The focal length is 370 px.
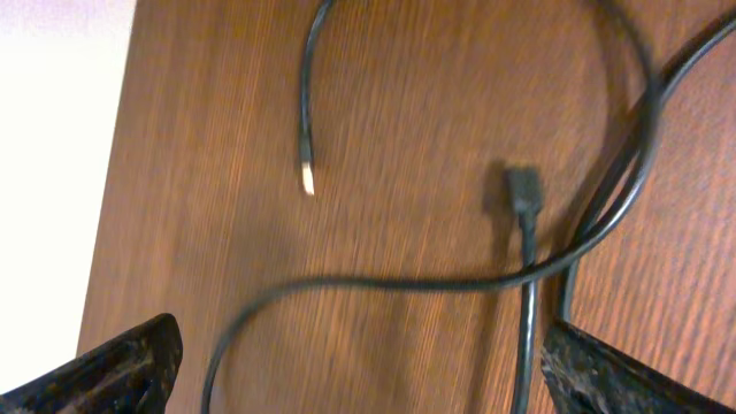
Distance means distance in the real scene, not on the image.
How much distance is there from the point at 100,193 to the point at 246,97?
165 millimetres

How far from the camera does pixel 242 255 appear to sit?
0.785ft

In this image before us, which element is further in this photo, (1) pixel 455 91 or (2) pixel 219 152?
(2) pixel 219 152

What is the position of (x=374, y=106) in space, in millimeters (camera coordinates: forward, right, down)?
(205, 5, -54)

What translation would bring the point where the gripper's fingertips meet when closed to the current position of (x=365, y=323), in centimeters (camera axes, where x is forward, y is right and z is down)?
(10.5, 0.0, 2.9)

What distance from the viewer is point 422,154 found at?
192 millimetres

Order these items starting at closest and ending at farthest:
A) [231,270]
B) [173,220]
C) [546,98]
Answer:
[546,98] → [231,270] → [173,220]

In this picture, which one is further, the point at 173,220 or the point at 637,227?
the point at 173,220

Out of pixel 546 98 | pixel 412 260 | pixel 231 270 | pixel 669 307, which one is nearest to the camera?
pixel 669 307

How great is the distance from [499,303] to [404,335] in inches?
1.99

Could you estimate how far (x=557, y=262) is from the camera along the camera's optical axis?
15.0 centimetres

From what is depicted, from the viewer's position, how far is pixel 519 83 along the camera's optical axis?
17.4 centimetres

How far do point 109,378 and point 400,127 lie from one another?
16.3cm

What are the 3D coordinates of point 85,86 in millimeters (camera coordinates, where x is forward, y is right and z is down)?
(283, -214, -90)

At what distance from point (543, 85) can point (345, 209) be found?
0.378ft

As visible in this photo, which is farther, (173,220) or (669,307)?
(173,220)

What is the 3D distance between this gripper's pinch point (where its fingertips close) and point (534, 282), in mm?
95

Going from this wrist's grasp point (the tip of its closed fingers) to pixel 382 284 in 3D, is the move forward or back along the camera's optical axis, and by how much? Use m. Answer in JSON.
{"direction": "forward", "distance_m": 0.102}

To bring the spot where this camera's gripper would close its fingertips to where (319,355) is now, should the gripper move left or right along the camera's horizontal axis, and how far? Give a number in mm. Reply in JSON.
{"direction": "left", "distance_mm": 26}

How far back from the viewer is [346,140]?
0.211m

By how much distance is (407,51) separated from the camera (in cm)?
19.9

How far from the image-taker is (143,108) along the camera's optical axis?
290 mm

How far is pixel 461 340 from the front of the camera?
178 mm

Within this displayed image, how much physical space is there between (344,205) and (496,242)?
83mm

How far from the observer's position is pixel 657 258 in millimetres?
147

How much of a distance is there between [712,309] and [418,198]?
0.124 meters

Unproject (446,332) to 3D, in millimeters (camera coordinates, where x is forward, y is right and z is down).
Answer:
(181, 40, 62)
